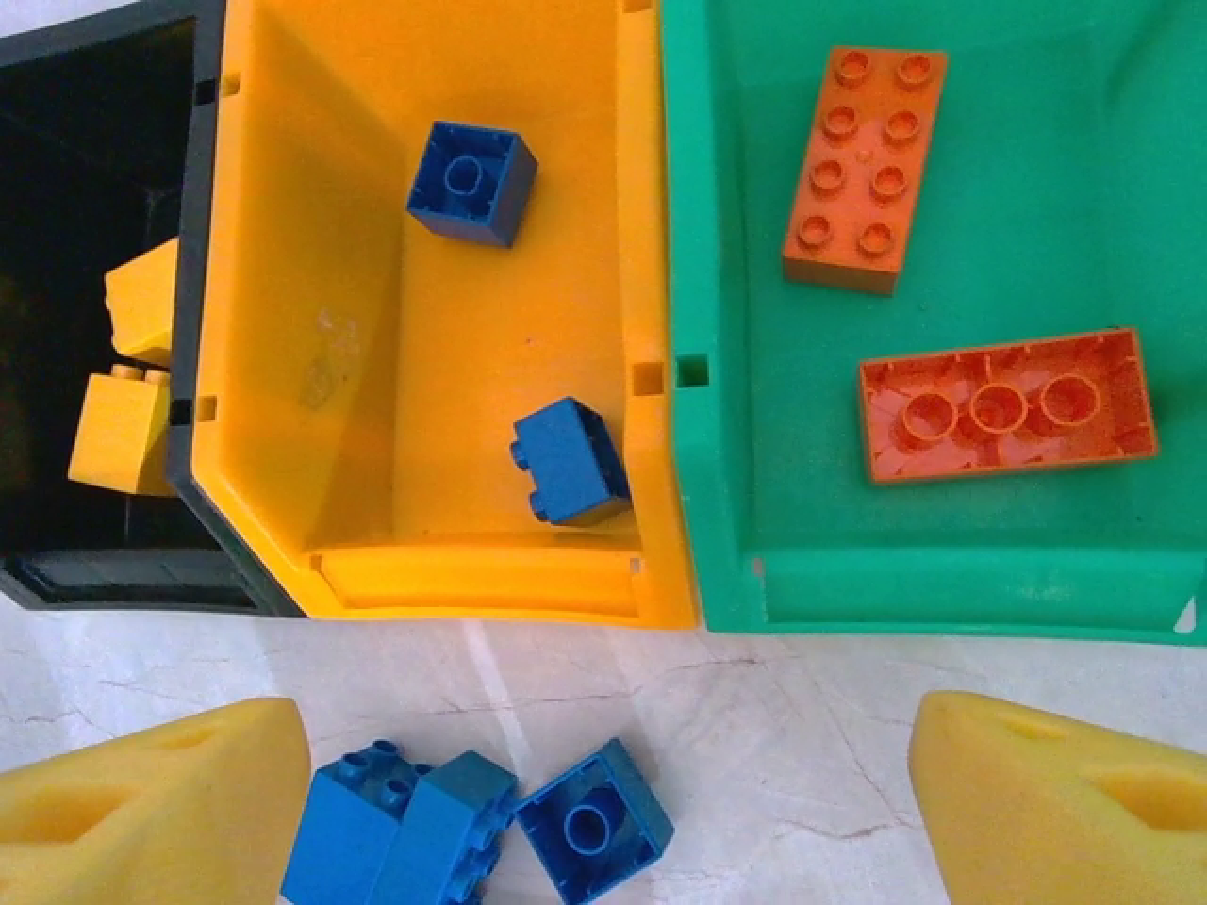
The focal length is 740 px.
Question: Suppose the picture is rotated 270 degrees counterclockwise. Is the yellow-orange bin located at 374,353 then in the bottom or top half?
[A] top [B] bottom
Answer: [A]

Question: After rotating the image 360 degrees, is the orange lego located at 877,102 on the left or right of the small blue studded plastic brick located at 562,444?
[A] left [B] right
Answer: [B]

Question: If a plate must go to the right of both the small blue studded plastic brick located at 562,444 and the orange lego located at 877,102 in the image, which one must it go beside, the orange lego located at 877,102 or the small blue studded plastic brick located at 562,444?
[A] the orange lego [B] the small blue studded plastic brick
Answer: [A]

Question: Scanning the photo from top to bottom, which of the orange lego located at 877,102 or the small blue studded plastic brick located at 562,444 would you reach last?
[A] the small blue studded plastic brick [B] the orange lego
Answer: [A]

